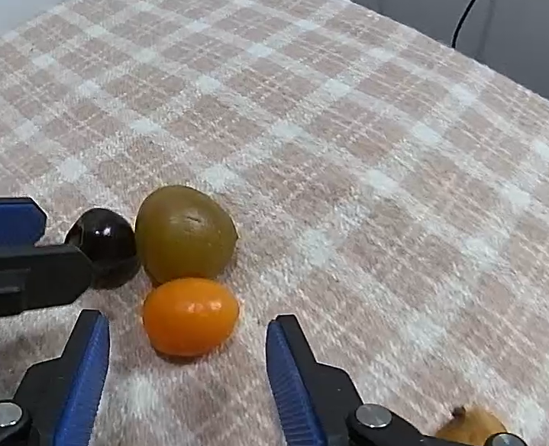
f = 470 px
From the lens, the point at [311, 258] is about 164 millimetres away.
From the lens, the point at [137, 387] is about 136 millimetres away.
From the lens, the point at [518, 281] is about 157 millimetres away.
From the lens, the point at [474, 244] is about 166 millimetres away.
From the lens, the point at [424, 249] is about 165 millimetres away.
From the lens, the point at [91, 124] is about 206 millimetres away.
